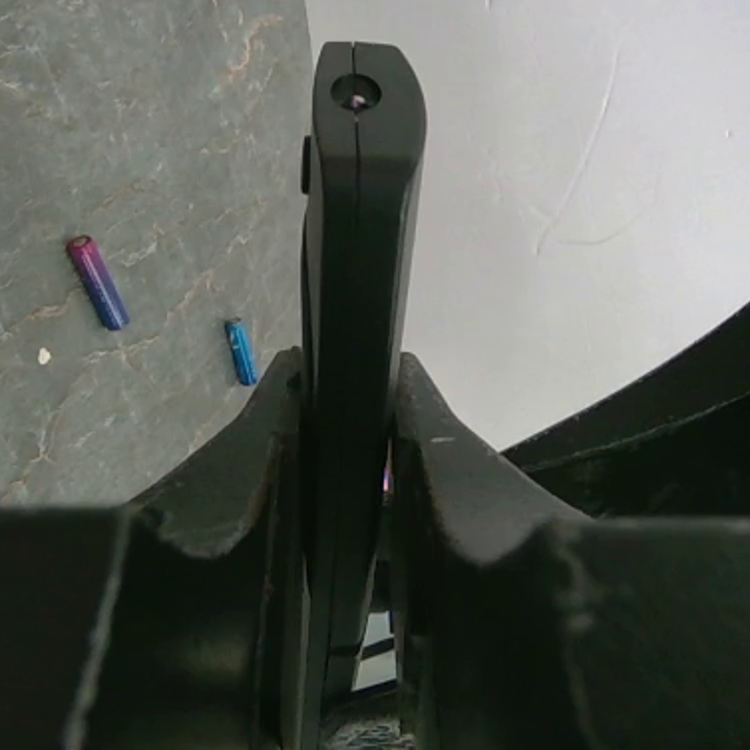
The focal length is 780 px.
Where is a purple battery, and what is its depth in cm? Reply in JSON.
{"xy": [84, 253], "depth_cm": 31.3}
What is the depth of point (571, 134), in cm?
73.2
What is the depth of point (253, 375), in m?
0.480
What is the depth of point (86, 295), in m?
0.322
